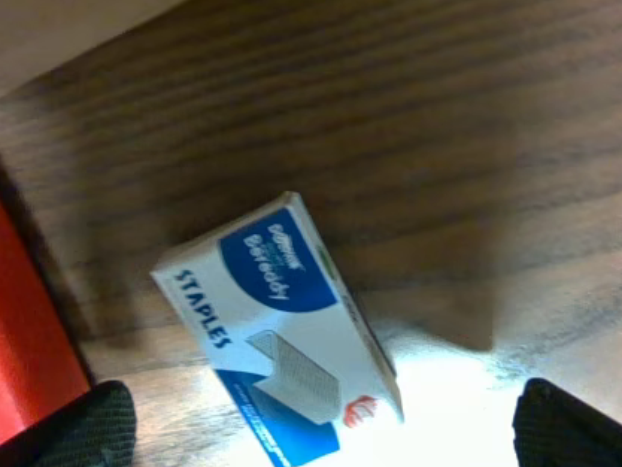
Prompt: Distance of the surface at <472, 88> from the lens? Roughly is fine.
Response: Close to 94 mm.

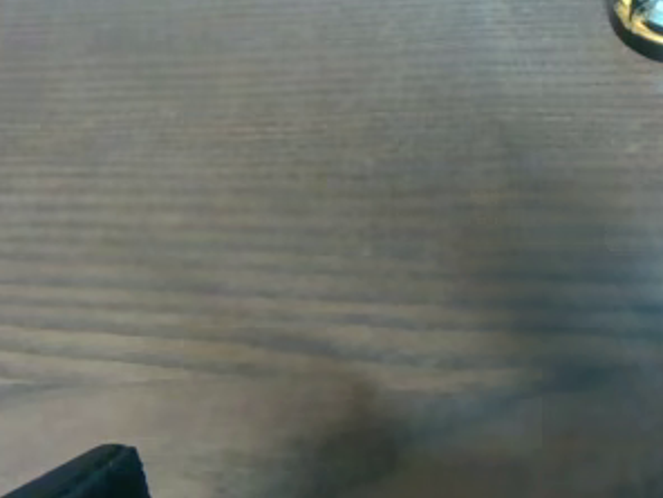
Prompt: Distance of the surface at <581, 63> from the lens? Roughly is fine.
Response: Close to 217 mm.

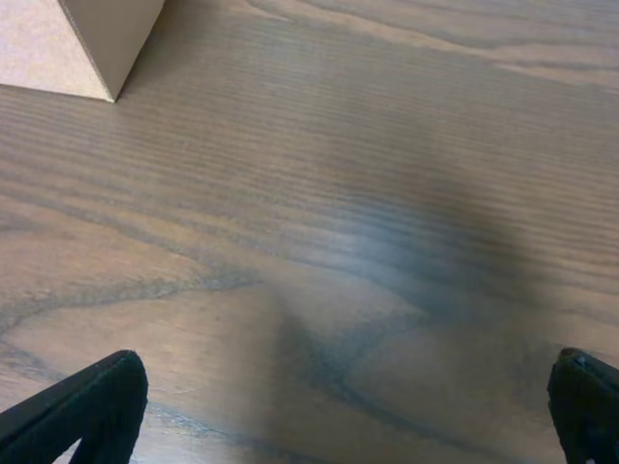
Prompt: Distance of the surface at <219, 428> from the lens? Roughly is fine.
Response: Close to 166 mm.

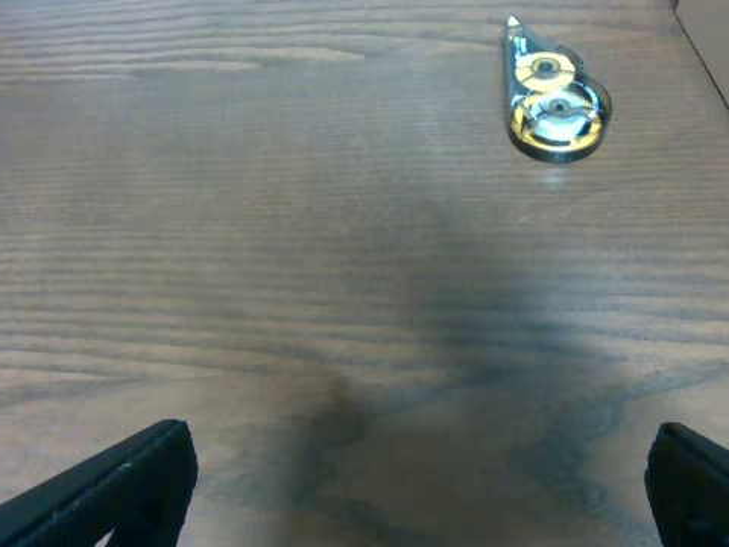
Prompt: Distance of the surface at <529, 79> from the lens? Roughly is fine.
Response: Close to 226 mm.

